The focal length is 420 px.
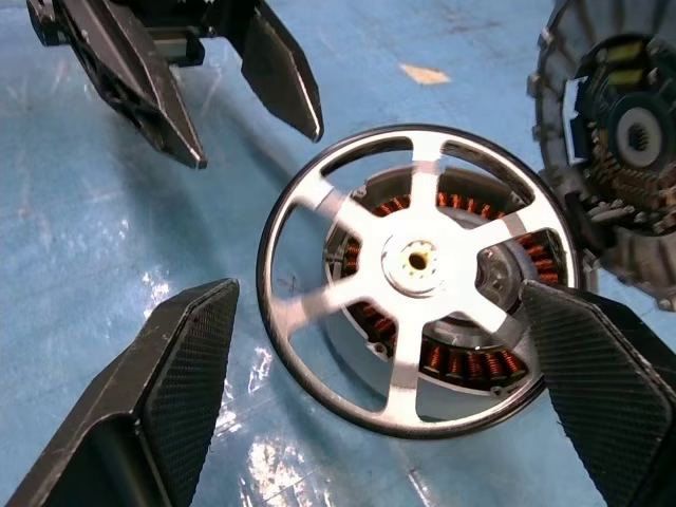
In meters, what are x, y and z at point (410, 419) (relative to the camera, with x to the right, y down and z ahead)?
(0.022, 0.046, 0.116)

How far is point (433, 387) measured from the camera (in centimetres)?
11.7

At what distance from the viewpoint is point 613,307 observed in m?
0.077

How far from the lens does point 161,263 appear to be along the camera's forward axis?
0.551ft

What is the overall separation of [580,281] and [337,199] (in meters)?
0.073

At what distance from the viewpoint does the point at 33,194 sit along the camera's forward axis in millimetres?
184

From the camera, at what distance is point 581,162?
0.124m

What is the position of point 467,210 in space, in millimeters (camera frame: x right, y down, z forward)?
(43, -14, 133)

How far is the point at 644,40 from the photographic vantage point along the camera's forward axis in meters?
0.093

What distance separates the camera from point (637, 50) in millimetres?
96

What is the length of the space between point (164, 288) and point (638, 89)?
162 mm

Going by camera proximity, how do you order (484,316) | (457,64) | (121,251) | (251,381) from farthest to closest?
(457,64), (121,251), (251,381), (484,316)

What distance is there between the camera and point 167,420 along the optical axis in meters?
0.062

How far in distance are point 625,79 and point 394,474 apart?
12.7 centimetres

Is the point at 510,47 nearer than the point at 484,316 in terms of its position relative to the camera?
No

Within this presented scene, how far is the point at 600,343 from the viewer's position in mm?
73

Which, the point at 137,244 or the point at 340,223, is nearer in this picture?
the point at 340,223

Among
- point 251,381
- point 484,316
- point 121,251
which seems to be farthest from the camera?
point 121,251

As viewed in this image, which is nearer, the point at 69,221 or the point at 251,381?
the point at 251,381

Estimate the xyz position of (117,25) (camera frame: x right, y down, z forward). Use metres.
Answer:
(-0.059, -0.063, 0.113)

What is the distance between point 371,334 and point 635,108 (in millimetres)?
91

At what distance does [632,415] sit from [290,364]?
0.087 m

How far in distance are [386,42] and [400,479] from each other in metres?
0.302
